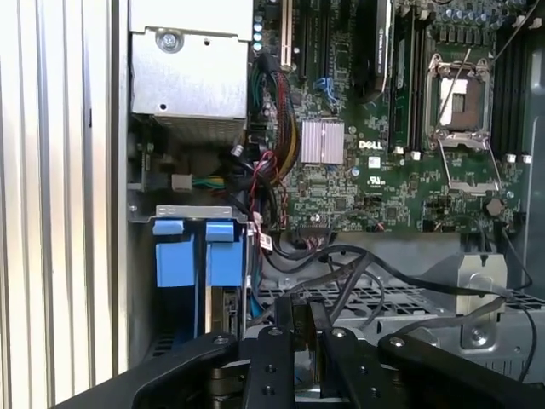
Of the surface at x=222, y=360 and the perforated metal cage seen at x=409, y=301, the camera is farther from the perforated metal cage seen at x=409, y=301.
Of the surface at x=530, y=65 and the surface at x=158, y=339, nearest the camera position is the surface at x=158, y=339.
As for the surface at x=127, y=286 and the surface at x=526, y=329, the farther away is the surface at x=526, y=329.
